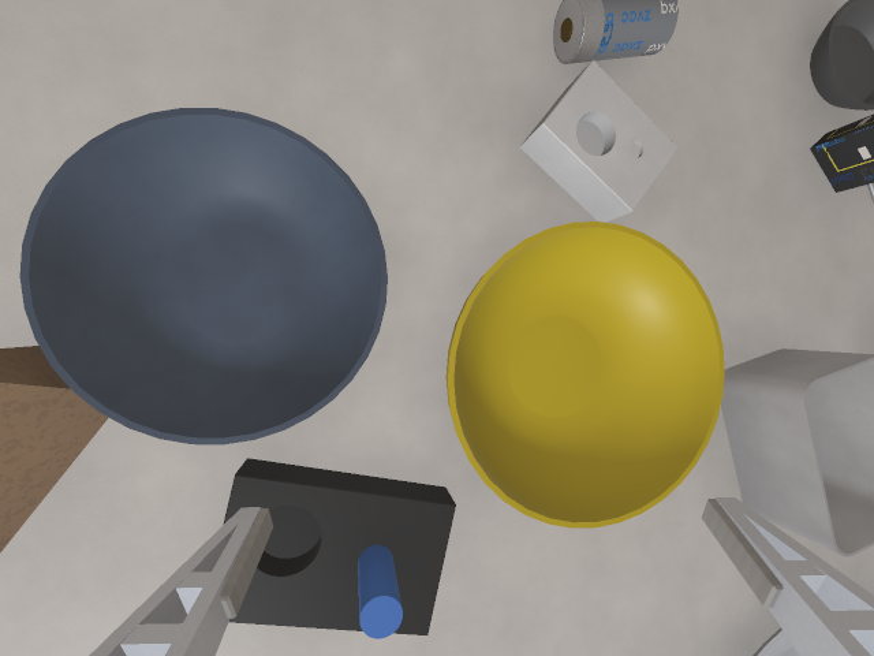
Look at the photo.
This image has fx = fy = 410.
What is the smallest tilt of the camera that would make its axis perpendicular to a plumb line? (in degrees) 78
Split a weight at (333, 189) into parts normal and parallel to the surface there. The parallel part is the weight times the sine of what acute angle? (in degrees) 59
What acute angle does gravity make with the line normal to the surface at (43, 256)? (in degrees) 63
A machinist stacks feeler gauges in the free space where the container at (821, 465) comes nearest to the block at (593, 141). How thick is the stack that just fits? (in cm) 13.4
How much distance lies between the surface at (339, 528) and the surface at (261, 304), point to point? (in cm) 12.1
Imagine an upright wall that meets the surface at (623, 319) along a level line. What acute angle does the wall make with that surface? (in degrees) 59
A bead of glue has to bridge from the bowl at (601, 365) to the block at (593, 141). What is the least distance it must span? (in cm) 1.9
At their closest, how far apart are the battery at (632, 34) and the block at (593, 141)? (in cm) 0.8
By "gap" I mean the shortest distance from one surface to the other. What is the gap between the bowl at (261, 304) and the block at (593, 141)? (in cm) 10.6
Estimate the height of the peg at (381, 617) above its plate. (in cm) 4.0
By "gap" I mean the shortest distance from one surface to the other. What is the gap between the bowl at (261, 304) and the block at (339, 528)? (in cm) 2.3
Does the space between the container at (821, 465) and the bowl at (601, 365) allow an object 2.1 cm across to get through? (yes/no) yes
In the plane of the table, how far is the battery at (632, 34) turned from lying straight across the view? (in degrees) 13
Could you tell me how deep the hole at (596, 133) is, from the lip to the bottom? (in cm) 1.1
